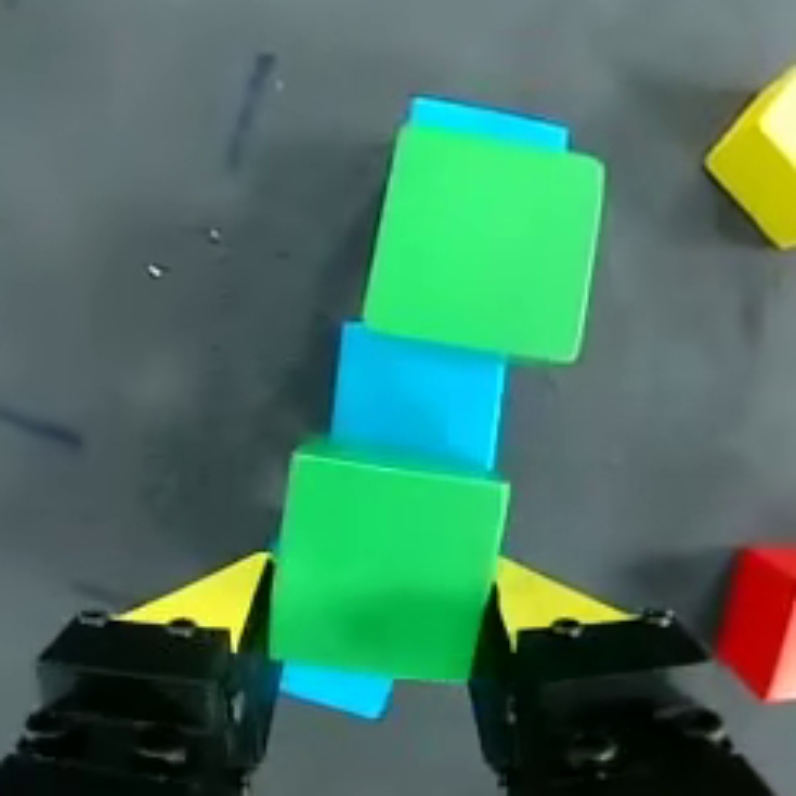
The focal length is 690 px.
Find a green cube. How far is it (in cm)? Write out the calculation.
Position in the image: (488, 225)
Edge pixels: (382, 226), (593, 264)
Span in pixels = √((593 - 382)² + (264 - 226)²) = 214 px
Physical span ≈ 3.0 cm
Distance from the camera = focal length · physical span / span in pixels = 690 · 3.0 / 214 = 9.7 cm
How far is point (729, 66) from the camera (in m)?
0.153
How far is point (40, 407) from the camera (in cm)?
15.4
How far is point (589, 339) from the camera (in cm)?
14.9
